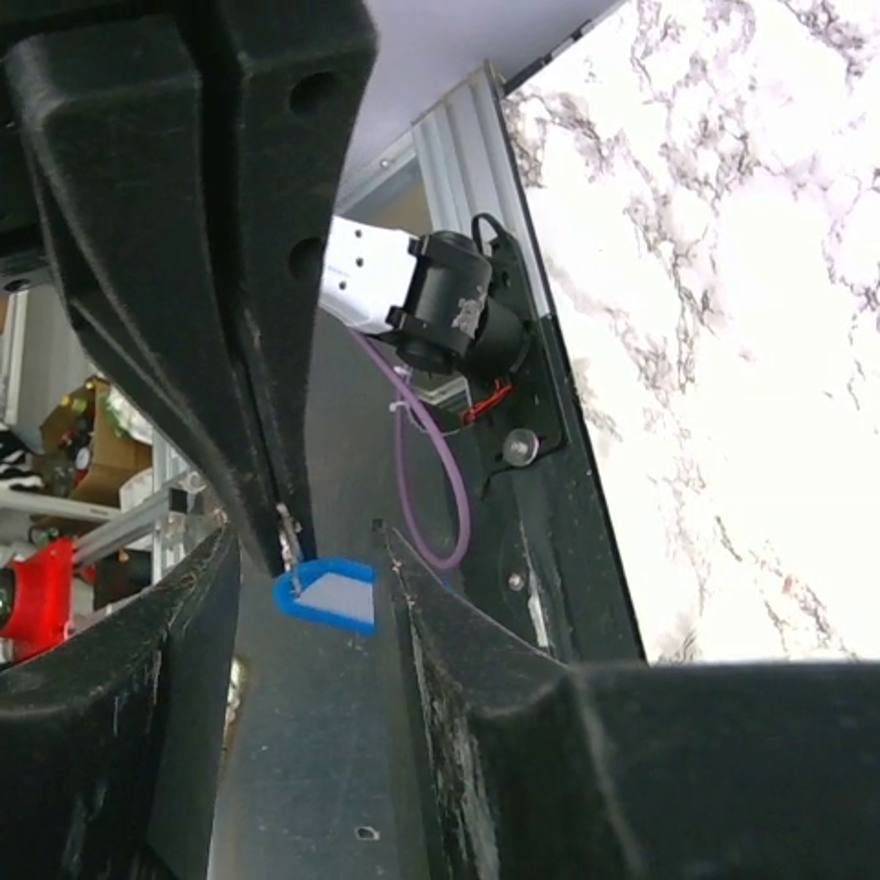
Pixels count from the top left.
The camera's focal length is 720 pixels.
Input: Measure the sideways offset of the small bright-blue key at (330, 598) from the jaws. Answer in a sentence.
Output: I'd say 0.5 centimeters right.
Input: Give me the range from the camera to the small bright-blue key at (330, 598). Answer in a sentence.
Output: That's 17.1 centimeters.
